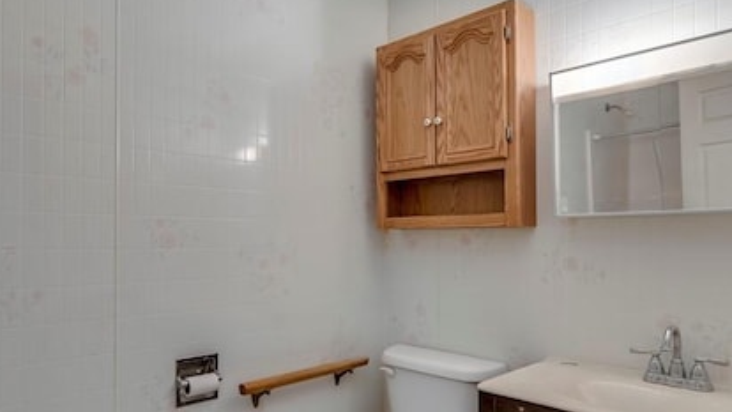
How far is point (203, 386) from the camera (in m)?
1.78
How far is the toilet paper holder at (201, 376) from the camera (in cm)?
179.6
